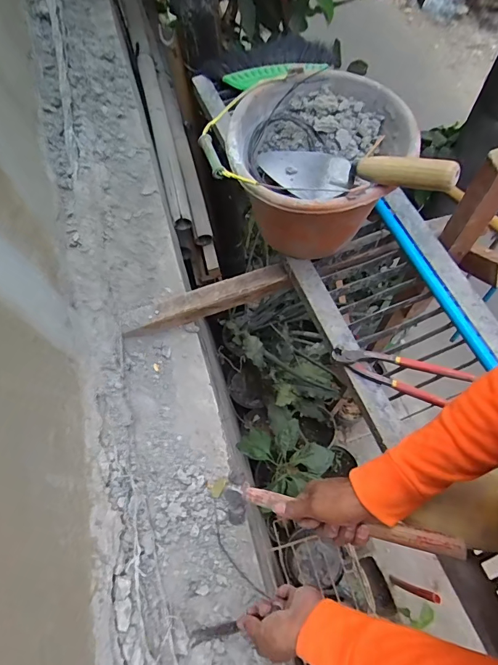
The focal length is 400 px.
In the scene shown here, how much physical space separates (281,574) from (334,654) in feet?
3.403

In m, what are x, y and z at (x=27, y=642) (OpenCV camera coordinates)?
(-0.182, 0.255, 0.327)

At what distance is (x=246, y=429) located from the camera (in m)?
1.965

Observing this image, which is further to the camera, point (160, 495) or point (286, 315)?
point (286, 315)

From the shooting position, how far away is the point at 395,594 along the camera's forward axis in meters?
1.717

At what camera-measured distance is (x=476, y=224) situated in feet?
2.326

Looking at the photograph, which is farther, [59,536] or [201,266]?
[201,266]

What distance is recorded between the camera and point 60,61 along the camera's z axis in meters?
0.964

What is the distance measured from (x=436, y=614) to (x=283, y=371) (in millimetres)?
1193

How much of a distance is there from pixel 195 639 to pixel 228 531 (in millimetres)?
145

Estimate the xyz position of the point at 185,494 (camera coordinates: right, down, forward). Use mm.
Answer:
(-103, 260, 641)

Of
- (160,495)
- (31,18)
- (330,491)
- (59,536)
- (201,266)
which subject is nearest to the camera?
(59,536)

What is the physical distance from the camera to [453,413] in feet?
1.480

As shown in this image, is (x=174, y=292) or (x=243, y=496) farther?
(x=174, y=292)

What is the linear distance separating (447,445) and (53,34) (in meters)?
1.273

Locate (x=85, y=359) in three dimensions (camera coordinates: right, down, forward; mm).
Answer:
(-256, 42, 626)

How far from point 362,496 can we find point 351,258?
0.445m

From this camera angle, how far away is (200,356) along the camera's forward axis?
0.767 meters

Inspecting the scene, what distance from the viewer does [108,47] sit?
1093 millimetres

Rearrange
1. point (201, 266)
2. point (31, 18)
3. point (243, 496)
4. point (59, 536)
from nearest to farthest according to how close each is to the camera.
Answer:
point (59, 536), point (243, 496), point (31, 18), point (201, 266)

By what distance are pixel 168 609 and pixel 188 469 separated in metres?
0.193

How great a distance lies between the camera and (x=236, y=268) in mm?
2064

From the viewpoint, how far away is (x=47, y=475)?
437mm
